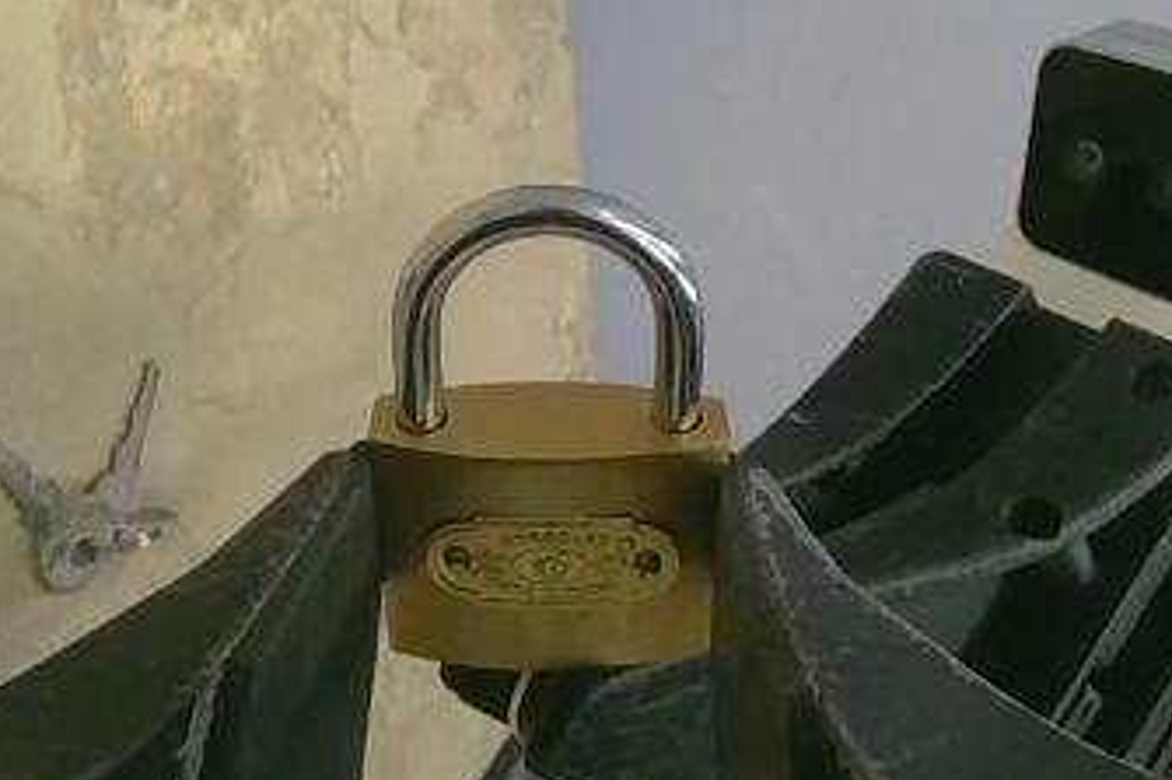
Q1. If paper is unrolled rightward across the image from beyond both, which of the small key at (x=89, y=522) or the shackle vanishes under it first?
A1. The small key

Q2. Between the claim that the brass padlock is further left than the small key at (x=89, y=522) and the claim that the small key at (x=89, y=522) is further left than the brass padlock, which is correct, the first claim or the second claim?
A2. The second claim

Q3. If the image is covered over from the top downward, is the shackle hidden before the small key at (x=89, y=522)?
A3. Yes

